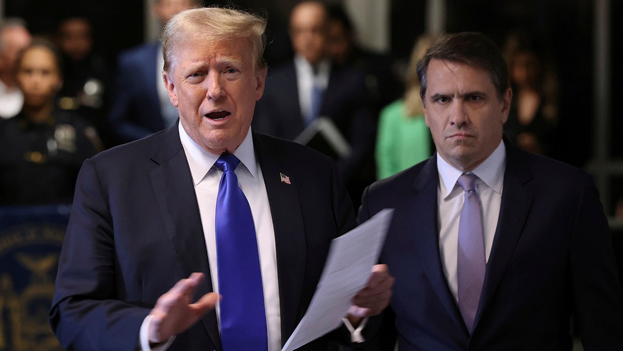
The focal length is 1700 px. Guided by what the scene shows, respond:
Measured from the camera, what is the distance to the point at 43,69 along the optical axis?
974cm

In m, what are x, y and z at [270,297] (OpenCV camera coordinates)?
(-0.11, 0.31, 4.34)

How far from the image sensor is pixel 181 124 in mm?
4562

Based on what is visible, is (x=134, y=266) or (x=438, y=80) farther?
(x=438, y=80)

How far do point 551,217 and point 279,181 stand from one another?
89 cm

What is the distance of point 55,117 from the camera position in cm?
978

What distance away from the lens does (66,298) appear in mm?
4117

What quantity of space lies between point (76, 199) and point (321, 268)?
0.68m

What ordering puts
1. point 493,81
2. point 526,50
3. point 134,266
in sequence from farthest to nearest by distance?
1. point 526,50
2. point 493,81
3. point 134,266

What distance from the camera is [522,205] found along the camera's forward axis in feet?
16.4

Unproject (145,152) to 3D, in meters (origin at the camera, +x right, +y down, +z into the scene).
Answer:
(-0.44, -0.06, 4.50)

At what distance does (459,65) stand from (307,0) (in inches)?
340

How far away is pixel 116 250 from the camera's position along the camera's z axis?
14.0 ft

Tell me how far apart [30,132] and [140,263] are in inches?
219

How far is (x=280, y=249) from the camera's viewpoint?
439 centimetres

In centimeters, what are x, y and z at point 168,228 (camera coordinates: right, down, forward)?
(-36, 13, 427)

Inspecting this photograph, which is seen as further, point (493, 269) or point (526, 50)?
point (526, 50)

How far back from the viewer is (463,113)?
5074 millimetres

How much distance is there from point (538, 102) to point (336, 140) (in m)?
1.59

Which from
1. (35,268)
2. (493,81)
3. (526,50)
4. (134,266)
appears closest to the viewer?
(134,266)

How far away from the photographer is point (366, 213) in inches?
210

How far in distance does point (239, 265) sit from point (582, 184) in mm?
1248

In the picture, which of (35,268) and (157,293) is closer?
(157,293)
